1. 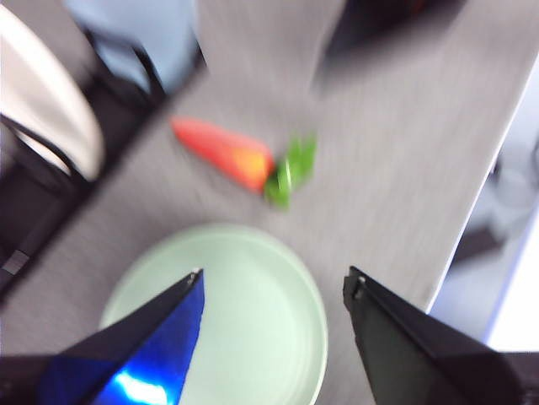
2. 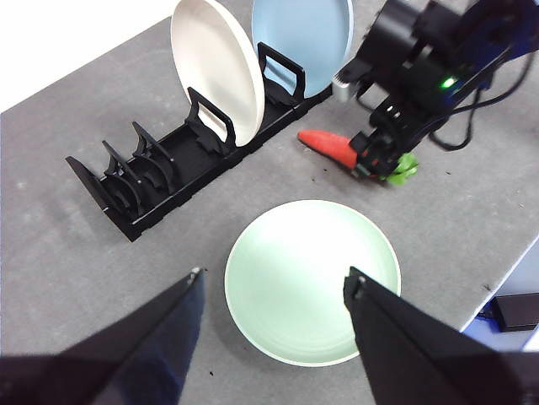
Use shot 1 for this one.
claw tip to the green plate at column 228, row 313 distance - 23.8 cm
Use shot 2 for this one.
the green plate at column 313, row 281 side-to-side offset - 4.6 cm right
